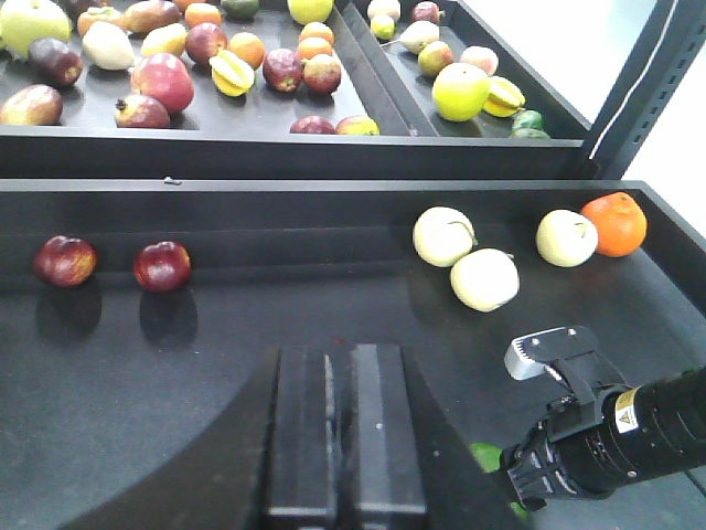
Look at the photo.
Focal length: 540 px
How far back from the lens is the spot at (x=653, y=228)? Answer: 845 mm or so.
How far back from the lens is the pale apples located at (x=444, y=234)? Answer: 711 mm or so.
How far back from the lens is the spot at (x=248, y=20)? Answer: 1268 mm or so.
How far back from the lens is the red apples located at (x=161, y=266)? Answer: 607 mm or so.
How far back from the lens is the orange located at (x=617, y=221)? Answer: 783 mm or so.
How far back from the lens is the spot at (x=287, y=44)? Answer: 1208 mm or so.
